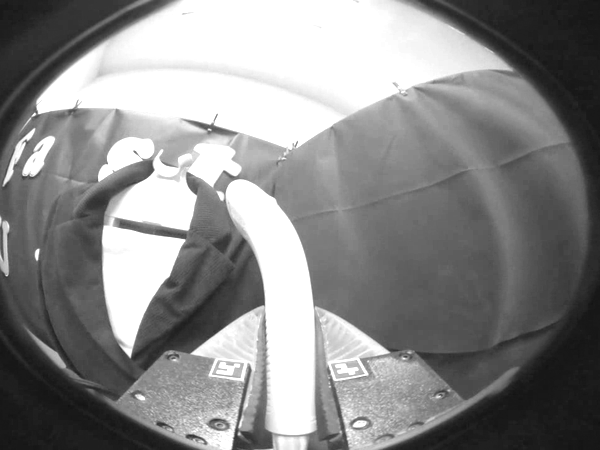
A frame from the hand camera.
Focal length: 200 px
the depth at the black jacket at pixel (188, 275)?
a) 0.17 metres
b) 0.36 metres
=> a)
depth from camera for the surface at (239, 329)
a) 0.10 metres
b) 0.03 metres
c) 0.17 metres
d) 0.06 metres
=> a)
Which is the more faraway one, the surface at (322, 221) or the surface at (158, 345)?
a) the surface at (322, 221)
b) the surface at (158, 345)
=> a)
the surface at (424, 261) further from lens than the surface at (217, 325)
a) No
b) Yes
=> b)
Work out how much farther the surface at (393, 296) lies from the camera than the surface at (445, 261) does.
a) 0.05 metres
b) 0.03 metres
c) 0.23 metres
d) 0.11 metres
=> a)
